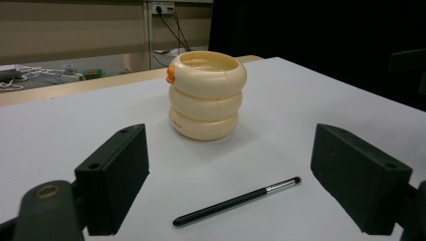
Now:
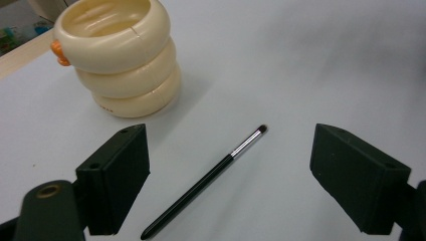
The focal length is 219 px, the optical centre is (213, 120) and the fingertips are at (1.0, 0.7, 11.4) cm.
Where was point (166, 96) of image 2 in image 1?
[223, 131]
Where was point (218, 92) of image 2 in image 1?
[264, 144]
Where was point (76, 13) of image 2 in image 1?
[186, 58]
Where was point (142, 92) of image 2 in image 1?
[209, 119]
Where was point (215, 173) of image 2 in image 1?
[248, 198]
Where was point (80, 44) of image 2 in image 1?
[186, 71]
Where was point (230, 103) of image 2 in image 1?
[272, 154]
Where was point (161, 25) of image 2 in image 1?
[241, 78]
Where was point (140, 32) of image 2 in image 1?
[228, 76]
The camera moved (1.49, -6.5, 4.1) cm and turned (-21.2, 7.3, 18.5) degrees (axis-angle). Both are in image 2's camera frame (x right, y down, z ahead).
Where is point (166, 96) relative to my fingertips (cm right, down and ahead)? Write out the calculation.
Match in image 1: (223, 131)
Lens distortion: small
Without the rotation = (223, 131) rotated by (21.2, -7.3, -18.5) degrees = (185, 49)
Disparity in y = 49 - 96 = -47 px
Pixels from centre = 49 - 120 = -71 px
Depth = (focal length * move down - pixels from centre * move ahead) / disparity = (219 * (-6.5) - (-71) * 4.1) / (-47) = (-1423.5 - (-291.1)) / (-47) = -1132.4 / (-47) = 24.1 cm
Right of the camera = (x - centre x) * depth / focal length = (166 - 213) * 24.1 / 219 = -5.2 cm
Down from the camera = (y - centre y) * depth / focal length = (96 - 120) * 24.1 / 219 = -2.6 cm
From the fingertips = (right, down, depth) - fingertips = (-5.2, -2.6, 24.1) - (1.0, 0.7, 11.4) = (-6.2, -3.3, 12.7) cm
Would the fingertips close on that exact spot? no
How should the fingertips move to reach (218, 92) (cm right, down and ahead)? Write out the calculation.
Match in image 1: (264, 144)
Lens distortion: small
Without the rotation = (264, 144) rotated by (21.2, -7.3, -18.5) degrees = (229, 50)
Disparity in y = 50 - 92 = -42 px
Pixels from centre = 50 - 120 = -70 px
Depth = (focal length * move down - pixels from centre * move ahead) / disparity = (219 * (-6.5) - (-70) * 4.1) / (-42) = (-1423.5 - (-287)) / (-42) = -1136.5 / (-42) = 27.1 cm
Right of the camera = (x - centre x) * depth / focal length = (218 - 213) * 27.1 / 219 = 0.6 cm
Down from the camera = (y - centre y) * depth / focal length = (92 - 120) * 27.1 / 219 = -3.5 cm
From the fingertips = (right, down, depth) - fingertips = (0.6, -3.5, 27.1) - (1.0, 0.7, 11.4) = (-0.4, -4.2, 15.7) cm
Would the fingertips close on that exact spot? no
